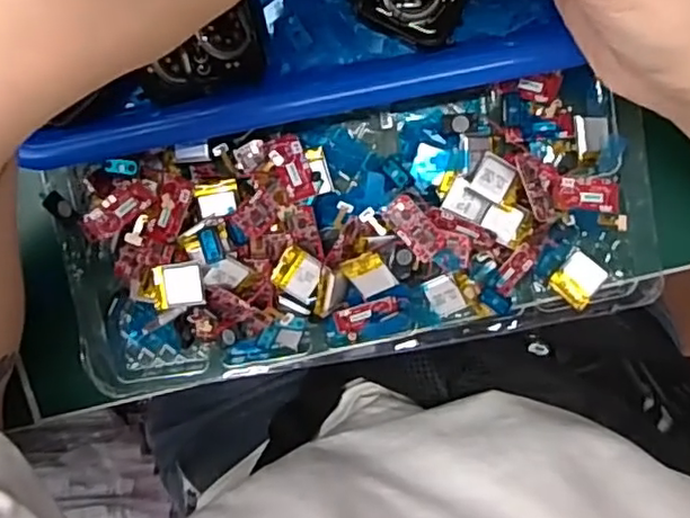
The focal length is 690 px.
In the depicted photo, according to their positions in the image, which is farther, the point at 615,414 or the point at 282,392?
the point at 282,392

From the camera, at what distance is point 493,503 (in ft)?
0.962

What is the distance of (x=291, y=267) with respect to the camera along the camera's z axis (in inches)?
11.67

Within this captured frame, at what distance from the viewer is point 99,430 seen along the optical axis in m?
0.874

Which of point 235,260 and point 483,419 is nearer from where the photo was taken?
point 235,260

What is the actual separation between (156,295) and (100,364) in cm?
5.7

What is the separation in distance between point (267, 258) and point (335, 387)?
0.641 ft

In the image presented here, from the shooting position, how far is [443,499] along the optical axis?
30.6 centimetres

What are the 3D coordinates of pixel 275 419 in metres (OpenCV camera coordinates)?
(-0.050, 0.116, 0.496)

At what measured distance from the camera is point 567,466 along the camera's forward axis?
0.298 m

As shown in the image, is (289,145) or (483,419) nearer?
(289,145)

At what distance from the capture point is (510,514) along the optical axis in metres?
0.284

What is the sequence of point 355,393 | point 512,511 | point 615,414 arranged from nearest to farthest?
1. point 512,511
2. point 615,414
3. point 355,393

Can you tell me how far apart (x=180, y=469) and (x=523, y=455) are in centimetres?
29.0

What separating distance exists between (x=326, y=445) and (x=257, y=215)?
0.147 m

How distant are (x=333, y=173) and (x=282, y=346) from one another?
0.271 ft

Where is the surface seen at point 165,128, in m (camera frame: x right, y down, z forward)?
(-0.076, -0.055, 0.292)

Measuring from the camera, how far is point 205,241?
0.281m

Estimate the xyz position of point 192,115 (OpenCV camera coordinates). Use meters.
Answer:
(-0.065, -0.061, 0.292)

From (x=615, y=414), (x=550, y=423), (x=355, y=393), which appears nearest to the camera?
(x=550, y=423)

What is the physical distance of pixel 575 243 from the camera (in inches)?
12.17

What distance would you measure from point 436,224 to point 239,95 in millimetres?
100

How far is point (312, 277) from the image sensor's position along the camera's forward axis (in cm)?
29.9
